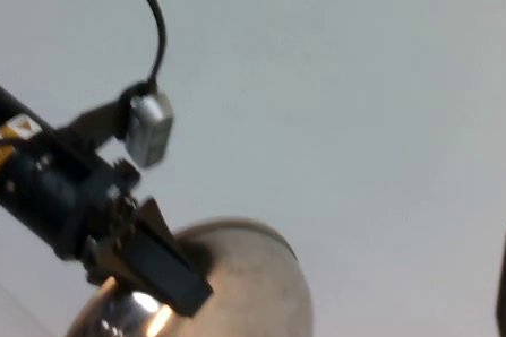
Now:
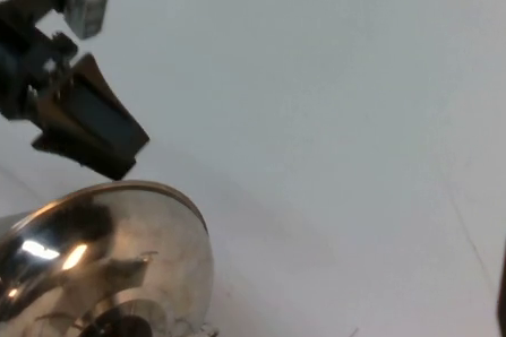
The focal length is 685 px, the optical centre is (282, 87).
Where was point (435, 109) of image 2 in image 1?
[485, 318]
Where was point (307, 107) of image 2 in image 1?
[353, 302]
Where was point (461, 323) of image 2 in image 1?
out of view
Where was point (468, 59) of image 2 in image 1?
out of view
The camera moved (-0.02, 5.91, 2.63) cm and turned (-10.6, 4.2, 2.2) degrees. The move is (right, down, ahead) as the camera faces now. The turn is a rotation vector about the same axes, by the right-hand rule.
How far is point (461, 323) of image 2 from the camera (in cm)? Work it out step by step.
In image 1: out of view, so can't triangulate
Depth ≈ 61.1 cm
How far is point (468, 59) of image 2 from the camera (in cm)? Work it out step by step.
In image 1: out of view, so can't triangulate
Depth ≈ 58.1 cm
